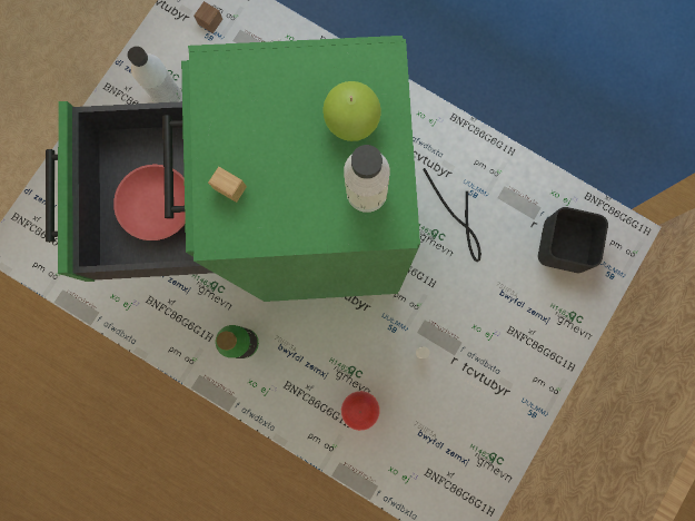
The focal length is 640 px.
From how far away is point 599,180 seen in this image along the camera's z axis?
1547 mm

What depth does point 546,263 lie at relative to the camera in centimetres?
118.0

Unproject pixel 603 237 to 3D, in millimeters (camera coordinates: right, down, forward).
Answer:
(463, -41, 1137)

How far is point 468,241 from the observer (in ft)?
3.970

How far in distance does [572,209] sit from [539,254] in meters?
0.105

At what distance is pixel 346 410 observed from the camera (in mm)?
1119

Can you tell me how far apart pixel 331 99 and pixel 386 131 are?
0.082 metres

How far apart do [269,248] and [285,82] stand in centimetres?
19.6

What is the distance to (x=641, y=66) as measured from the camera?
1.081 m

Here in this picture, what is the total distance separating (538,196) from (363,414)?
534mm

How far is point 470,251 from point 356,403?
35.9 centimetres

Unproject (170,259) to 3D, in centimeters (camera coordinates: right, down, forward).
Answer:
(-24.9, 0.0, 92.1)

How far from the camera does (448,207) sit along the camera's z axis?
1.222 m

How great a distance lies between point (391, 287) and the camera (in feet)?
3.607

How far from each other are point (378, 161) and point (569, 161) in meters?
1.079

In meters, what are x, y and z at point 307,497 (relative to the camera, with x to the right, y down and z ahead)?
(-0.128, 0.760, 2.047)

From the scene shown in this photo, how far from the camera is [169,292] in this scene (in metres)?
1.218

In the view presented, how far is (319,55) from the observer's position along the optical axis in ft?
2.490
